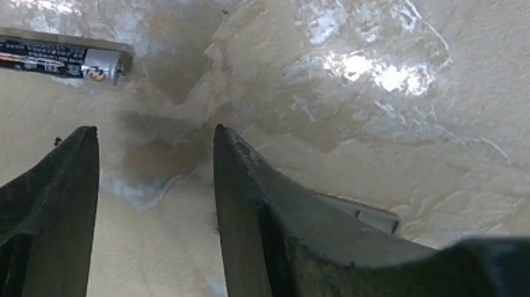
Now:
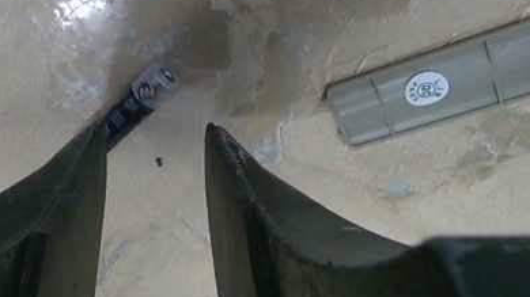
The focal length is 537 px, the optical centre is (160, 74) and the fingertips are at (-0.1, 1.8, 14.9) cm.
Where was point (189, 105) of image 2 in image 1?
[123, 111]
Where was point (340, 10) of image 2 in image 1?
[287, 120]
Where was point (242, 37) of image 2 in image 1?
[207, 89]
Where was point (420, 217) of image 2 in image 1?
out of view
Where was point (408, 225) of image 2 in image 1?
out of view
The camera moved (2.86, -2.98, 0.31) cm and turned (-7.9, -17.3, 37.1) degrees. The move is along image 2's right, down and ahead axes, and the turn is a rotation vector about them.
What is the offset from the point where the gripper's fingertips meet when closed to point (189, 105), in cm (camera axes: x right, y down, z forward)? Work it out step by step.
Match in image 1: (123, 111)
Lens distortion: small
Without the rotation = (123, 111) rotated by (7.9, 17.3, -37.1) degrees = (283, 5)
Disparity in y = 5 − 105 = -100 px
Pixels from centre = 5 − 74 = -69 px
Depth = (focal length × move down − pixels from centre × move ahead) / disparity = (537 × (-2.98) − (-69) × 0.31) / (-100) = (-1600.26 − (-21.39)) / (-100) = -1578.87 / (-100) = 15.8 cm
Right of the camera = (x − centre x) × depth / focal length = (189 − 160) × 15.8 / 537 = 0.9 cm
Down from the camera = (y − centre y) × depth / focal length = (105 − 74) × 15.8 / 537 = 0.9 cm
Offset = (right, down, depth) − fingertips = (0.9, 0.9, 15.8) − (-0.1, 1.8, 14.9) = (1.0, -0.9, 0.9) cm
Would closing now pinch that exact spot? maybe
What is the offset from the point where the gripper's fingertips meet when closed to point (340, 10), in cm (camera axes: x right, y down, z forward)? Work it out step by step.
Match in image 1: (287, 120)
Lens distortion: small
Without the rotation = (287, 120) rotated by (7.9, 17.3, -37.1) degrees = (445, -102)
Disparity in y = -102 − 10 = -112 px
Pixels from centre = -102 − 74 = -176 px
Depth = (focal length × move down − pixels from centre × move ahead) / disparity = (537 × (-2.98) − (-176) × 0.31) / (-112) = (-1600.26 − (-54.56)) / (-112) = -1545.7 / (-112) = 13.8 cm
Right of the camera = (x − centre x) × depth / focal length = (340 − 160) × 13.8 / 537 = 4.6 cm
Down from the camera = (y − centre y) × depth / focal length = (10 − 74) × 13.8 / 537 = -1.6 cm
Offset = (right, down, depth) − fingertips = (4.6, -1.6, 13.8) − (-0.1, 1.8, 14.9) = (4.7, -3.4, -1.1) cm
Would closing now pinch that exact spot? no
